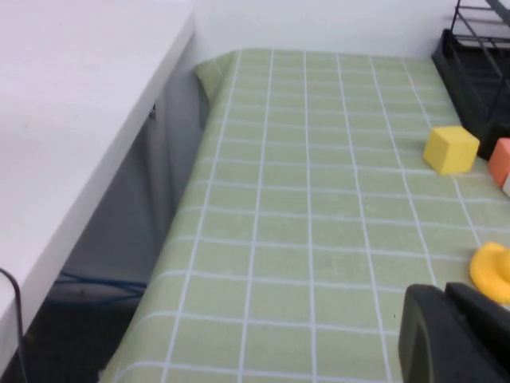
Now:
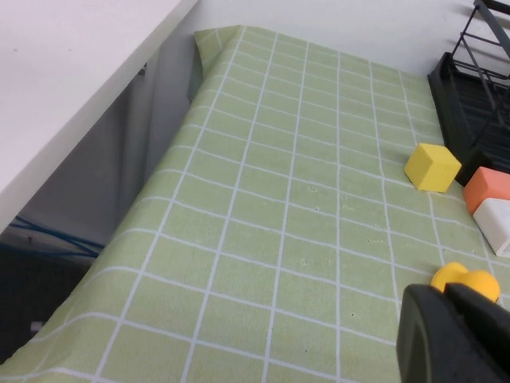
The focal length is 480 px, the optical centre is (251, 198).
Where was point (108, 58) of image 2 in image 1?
[114, 113]
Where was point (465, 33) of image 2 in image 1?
[459, 6]
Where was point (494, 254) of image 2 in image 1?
out of view
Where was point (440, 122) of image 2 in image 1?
[452, 100]
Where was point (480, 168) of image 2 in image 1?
[500, 140]
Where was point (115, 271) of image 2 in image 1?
[154, 318]
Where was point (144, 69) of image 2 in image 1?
[153, 111]
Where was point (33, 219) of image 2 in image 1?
[80, 273]
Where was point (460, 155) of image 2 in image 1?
[477, 131]
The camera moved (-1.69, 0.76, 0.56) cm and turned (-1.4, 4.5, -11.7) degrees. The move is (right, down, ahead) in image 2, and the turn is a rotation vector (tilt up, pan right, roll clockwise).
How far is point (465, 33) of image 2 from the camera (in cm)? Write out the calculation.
Match in image 1: (459, 6)
Lens distortion: small
Without the rotation = (459, 6) rotated by (1.4, -4.5, 11.7) degrees = (452, 40)
Disparity in x = 452 − 465 = -13 px
Pixels from centre = 452 − 251 = 201 px
Depth = (focal length × move right − pixels from centre × move ahead) / disparity = (480 × (-1.69) − 201 × 0.56) / (-13) = (-811.2 − 112.56) / (-13) = -923.76 / (-13) = 71.1 cm
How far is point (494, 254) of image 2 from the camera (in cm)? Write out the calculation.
Match in image 1: out of view, so can't triangulate
Depth by eye ≈ 44.8 cm
